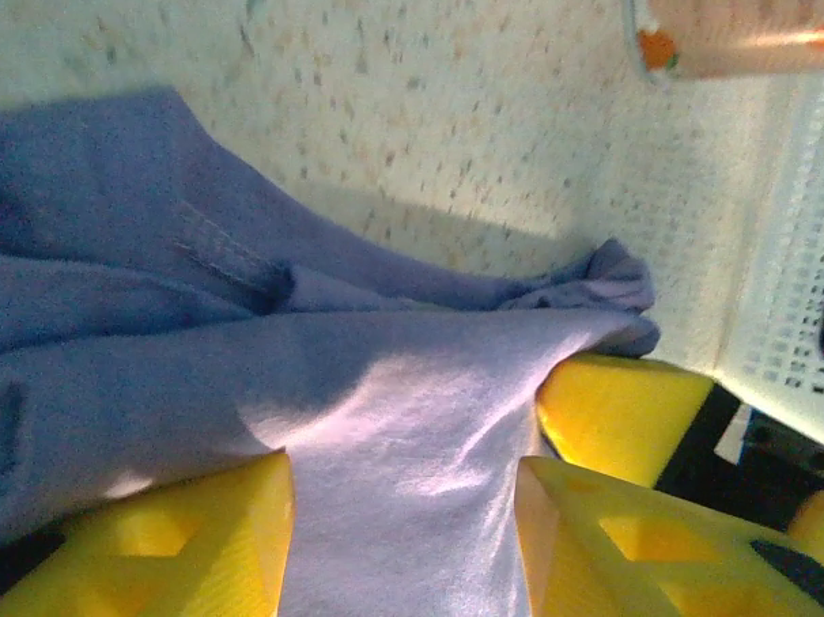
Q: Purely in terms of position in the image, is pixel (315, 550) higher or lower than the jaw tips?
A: Pixel (315, 550) is lower in the image.
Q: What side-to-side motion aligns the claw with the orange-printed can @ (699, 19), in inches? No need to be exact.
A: Maybe 4 in to the right.
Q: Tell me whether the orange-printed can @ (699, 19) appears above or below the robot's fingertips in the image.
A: In the image, the orange-printed can @ (699, 19) is above the robot's fingertips.
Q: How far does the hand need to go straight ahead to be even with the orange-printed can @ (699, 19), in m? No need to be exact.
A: Something like 0.13 m.
